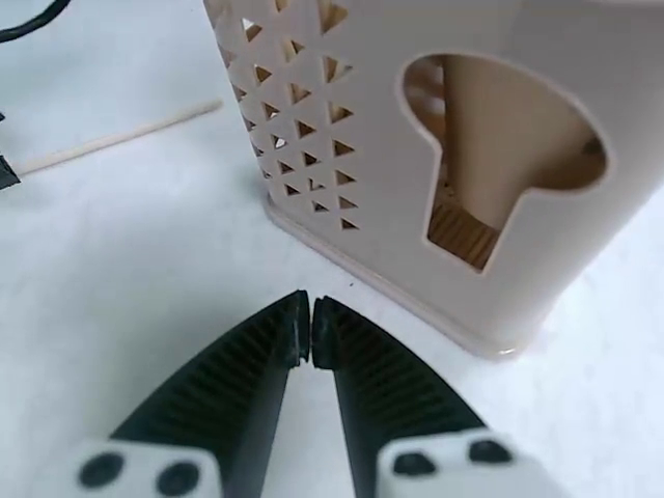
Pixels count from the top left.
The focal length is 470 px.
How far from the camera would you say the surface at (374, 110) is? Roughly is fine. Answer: 13 cm
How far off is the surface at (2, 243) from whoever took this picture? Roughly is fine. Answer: 25 cm
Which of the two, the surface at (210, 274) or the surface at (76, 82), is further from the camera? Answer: the surface at (76, 82)
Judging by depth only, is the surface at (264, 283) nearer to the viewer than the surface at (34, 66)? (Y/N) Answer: Y
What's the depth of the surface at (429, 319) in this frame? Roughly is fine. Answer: 21 cm
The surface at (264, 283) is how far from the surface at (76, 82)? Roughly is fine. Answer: 21 cm
